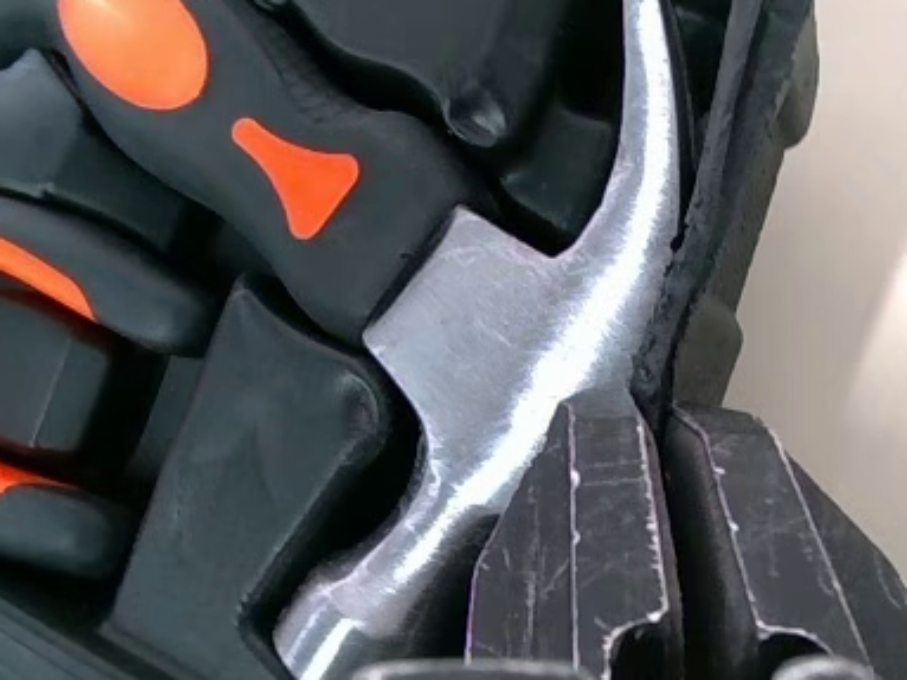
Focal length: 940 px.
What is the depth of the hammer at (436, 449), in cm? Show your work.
Actual size ~ 7.9 cm
Endpoints: (289, 671), (676, 90)
Size in pixels = sqrt((676 - 289)**2 + (671 - 90)**2) = 698 px
Distance = focal length * actual size / size in pixels = 940 * 7.9 / 698 = 10.6 cm
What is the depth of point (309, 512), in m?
0.110
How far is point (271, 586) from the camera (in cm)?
11.0
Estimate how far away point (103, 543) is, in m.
0.139
